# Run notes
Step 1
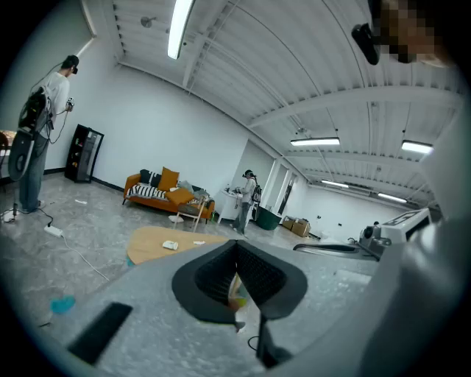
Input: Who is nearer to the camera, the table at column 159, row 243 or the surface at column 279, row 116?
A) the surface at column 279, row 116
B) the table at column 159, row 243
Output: B) the table at column 159, row 243
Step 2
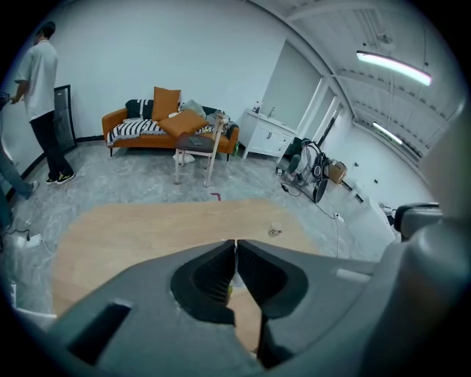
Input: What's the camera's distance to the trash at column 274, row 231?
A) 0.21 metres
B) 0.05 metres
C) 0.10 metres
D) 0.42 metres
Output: D) 0.42 metres
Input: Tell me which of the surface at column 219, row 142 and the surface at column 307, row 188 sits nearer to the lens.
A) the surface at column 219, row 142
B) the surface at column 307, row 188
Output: A) the surface at column 219, row 142
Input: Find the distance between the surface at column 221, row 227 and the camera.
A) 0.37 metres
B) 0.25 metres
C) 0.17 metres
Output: A) 0.37 metres
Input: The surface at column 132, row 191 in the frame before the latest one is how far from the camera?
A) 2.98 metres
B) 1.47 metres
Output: B) 1.47 metres
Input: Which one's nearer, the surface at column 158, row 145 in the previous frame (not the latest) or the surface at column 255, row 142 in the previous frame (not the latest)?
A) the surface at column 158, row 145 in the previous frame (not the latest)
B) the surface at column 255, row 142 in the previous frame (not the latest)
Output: A) the surface at column 158, row 145 in the previous frame (not the latest)
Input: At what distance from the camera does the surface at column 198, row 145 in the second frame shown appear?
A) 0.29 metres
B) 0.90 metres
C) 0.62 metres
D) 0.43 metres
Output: B) 0.90 metres
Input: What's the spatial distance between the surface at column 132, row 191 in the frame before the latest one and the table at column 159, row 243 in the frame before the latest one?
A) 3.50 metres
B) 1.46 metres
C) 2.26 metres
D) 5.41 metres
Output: B) 1.46 metres
